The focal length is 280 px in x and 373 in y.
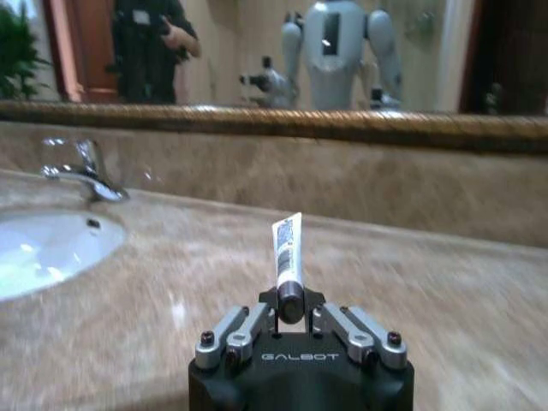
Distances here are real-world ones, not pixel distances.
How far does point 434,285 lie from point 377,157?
0.22 meters

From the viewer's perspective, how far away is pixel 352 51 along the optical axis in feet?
4.02

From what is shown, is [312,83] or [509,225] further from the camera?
[312,83]

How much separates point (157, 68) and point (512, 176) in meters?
1.66

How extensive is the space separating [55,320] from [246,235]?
0.31 metres

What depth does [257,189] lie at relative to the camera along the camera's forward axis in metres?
0.66

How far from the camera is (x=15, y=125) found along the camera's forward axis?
946mm

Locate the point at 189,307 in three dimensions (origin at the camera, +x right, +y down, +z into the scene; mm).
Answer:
(-117, 97, 372)

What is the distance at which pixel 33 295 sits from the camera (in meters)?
0.39

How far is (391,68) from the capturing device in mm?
1260

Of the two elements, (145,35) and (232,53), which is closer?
(145,35)

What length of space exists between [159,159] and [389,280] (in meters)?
0.61

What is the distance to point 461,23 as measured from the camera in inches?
59.47

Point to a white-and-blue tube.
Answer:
(288,253)

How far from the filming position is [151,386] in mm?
278

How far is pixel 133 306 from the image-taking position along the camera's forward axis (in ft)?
1.22

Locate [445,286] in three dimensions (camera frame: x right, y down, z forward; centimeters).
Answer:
(25.2, 8.5, 41.3)

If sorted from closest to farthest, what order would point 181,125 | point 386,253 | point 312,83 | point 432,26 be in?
1. point 386,253
2. point 181,125
3. point 312,83
4. point 432,26
